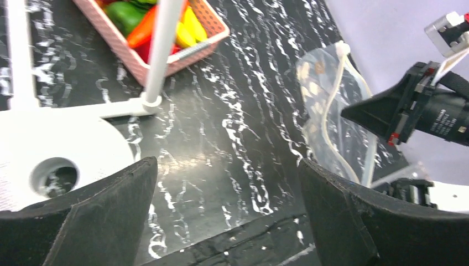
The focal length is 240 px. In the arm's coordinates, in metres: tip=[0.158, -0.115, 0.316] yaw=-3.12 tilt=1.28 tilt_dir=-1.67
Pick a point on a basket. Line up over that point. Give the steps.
Basket: at (213, 39)
Spot straight below the gripper: (162, 206)
Offset right in the image ≈ 0.054 m
Offset up in the image ≈ 0.316 m
Image right, in the arm's axes = (cos(yaw), sin(yaw)) = (cos(-3.12), sin(-3.12)) = (-1.000, -0.022)
Image up, in the arm's axes = (-sin(yaw), cos(yaw)) = (0.022, -1.000)
Move = offset right × image right + offset up × image up = 0.054 × (-1.000, -0.022) + 0.316 × (0.022, -1.000) = (-0.047, -0.317) m
New position = tip + move = (0.158, -0.115) + (-0.047, -0.317) = (0.111, -0.432) m
Distance to move = √((-0.047)² + (-0.317)²) = 0.320 m
Lined up already (within 0.02 m)? 0.320 ≥ 0.02, so no
